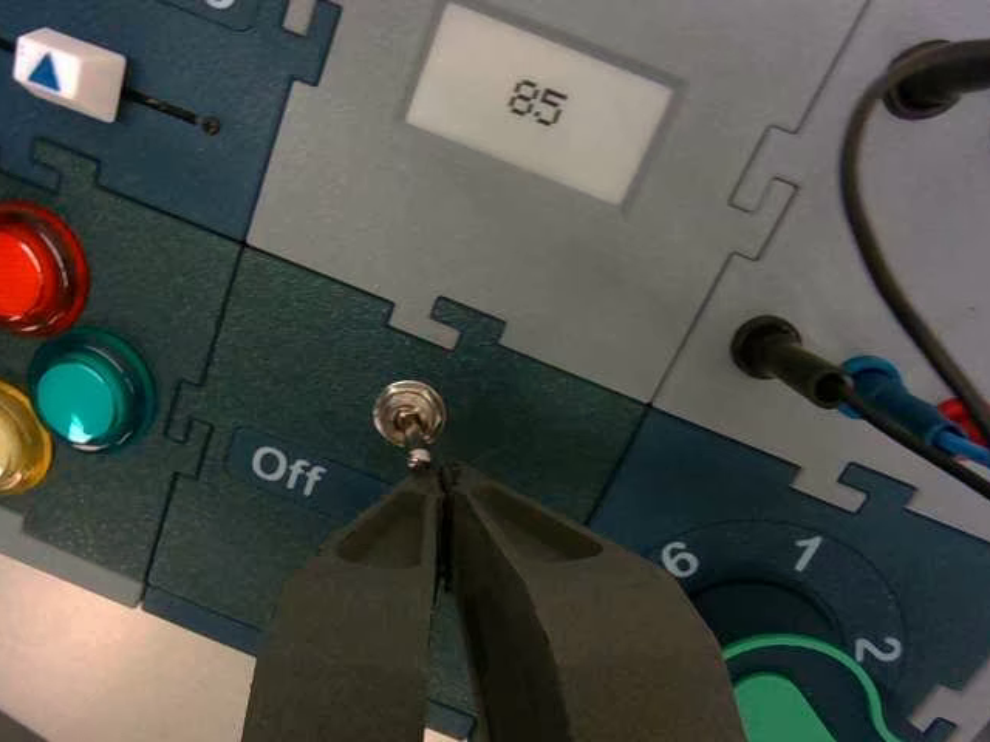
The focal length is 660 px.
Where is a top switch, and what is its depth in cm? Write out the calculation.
Location: (409, 415)
Endpoints: (384, 388), (436, 441)
Size in the image = √((436 - 384)² + (441 - 388)²) = 74 px
True size ≈ 1.8 cm
Depth = focal length · true size / size in the image = 660 · 1.8 / 74 = 16.1 cm
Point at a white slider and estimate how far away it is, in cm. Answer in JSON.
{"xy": [70, 73], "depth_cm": 13.0}
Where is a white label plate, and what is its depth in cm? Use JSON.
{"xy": [539, 104], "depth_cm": 13.5}
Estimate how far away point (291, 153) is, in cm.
14.4
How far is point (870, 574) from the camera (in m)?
0.153
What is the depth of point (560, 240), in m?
0.141
